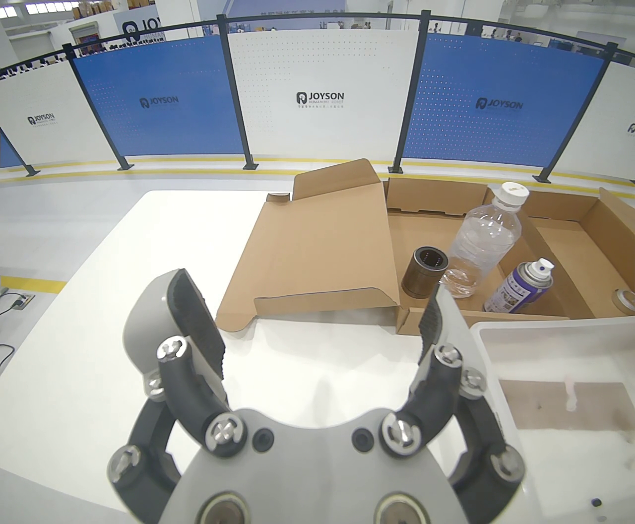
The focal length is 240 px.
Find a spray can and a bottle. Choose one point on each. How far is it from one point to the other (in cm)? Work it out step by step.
Spray can: pixel (530, 279), depth ≈ 28.0 cm
Bottle: pixel (490, 229), depth ≈ 28.1 cm
Gap across the image ≈ 7.9 cm
Depth gap = 28.1 − 28.0 = 0.1 cm
Distance = √(gap across the image² + depth gap²) = √(7.9² + 0.1²) = 7.9 cm
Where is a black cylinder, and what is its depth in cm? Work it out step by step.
Location: (428, 262)
Edges: (408, 294), (437, 249)
Apparent size = √((437 − 408)² + (294 − 249)²) = 54 px
True size ≈ 8.2 cm
Depth = focal length × true size / apparent size = 240 × 8.2 / 54 = 36.4 cm
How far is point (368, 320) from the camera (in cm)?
36.0
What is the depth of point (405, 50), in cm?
168.7
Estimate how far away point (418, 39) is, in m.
1.625
